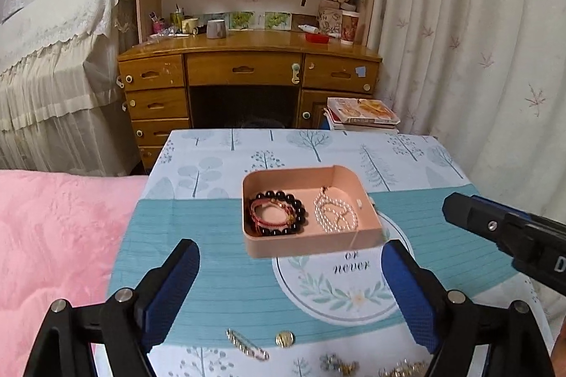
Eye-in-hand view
Query: Camera-relative depth: does the flower brooch at (339, 363) move closer or farther to get to the pink tray at (313, 246)?
Result: farther
Query: Which horizontal direction in the frame leads the pink tray at (313, 246) to the tree-print cloth at (214, 267)?
Result: left
Query: If the tree-print cloth at (214, 267) marks the destination, how far should the flower brooch at (339, 363) travel left/right, up/down and forward/back as the camera sees it? Measure in inches. Positive means right and down and forward.
Result: -5.9, -3.4, +3.4
Query: If the robot picked up the flower brooch at (339, 363), which horizontal direction would it need to carry it to reach the bar clip at (246, 344)?
Result: left
Query: in the photo, does the tree-print cloth at (214, 267) have to go down or up to get to the gold coin charm at (284, 339)?
Result: down
Query: To be placed on the gold coin charm at (284, 339), does the pink tray at (313, 246) have to go down or up in the frame?
Result: down
